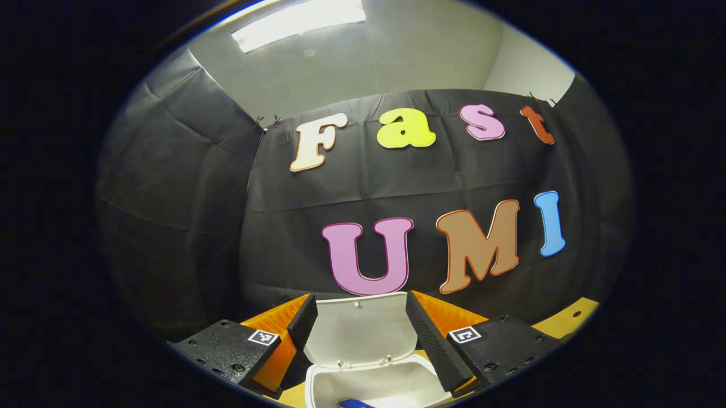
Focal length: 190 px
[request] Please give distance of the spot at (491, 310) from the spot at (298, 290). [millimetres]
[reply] The estimated distance from the spot at (298, 290) to the spot at (491, 310) is 716 mm.
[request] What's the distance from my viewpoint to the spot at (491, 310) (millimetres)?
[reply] The depth of the spot at (491, 310) is 399 mm.
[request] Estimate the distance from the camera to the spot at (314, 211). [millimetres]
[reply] In camera coordinates, the spot at (314, 211) has a depth of 634 mm.
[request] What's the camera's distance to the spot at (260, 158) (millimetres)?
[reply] Seen from the camera, the spot at (260, 158) lies at a depth of 774 mm.
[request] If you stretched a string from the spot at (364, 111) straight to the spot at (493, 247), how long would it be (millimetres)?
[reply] As the crow flies, the spot at (364, 111) to the spot at (493, 247) is 811 mm.
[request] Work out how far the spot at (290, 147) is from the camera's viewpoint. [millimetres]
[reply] In this image, the depth of the spot at (290, 147) is roughly 752 mm.
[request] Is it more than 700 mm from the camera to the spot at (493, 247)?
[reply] no
